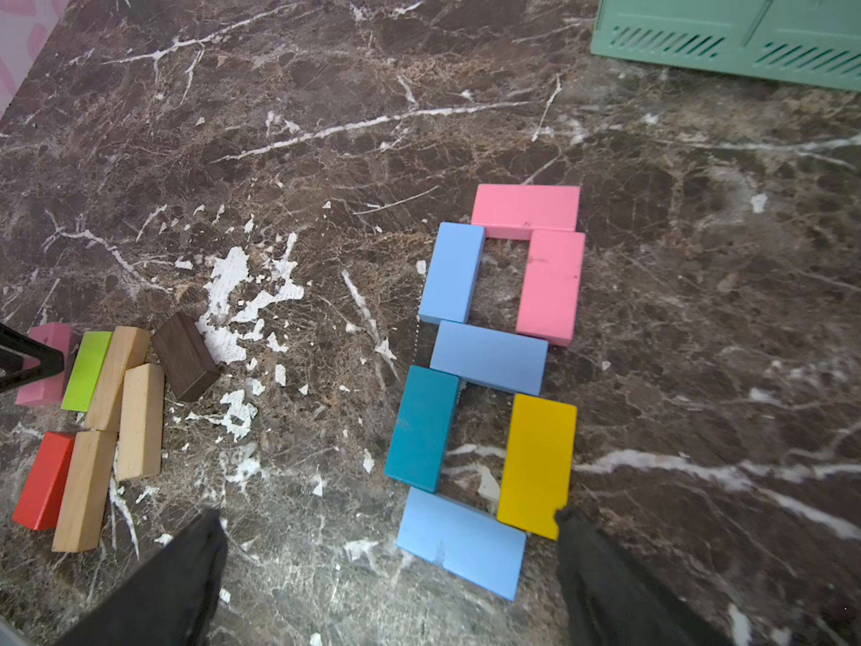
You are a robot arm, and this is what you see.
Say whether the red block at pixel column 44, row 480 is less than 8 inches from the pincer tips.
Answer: Nope.
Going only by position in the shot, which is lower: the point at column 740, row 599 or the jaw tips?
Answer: The point at column 740, row 599.
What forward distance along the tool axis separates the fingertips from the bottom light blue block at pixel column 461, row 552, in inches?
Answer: 2.0 inches.
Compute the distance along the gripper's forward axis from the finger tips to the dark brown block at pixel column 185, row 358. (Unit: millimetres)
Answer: 162 millimetres.
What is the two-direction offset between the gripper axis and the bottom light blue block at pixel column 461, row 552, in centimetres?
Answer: 3.5 centimetres to the right and 8.7 centimetres down.
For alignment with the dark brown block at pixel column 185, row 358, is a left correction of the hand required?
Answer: Yep.
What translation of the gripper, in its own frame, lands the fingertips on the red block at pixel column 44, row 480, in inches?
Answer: 10.2 inches to the left, 5.1 inches down and 5.0 inches forward.
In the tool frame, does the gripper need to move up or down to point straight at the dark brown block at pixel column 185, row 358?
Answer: Down.
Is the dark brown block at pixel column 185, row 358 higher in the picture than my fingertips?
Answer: Yep.
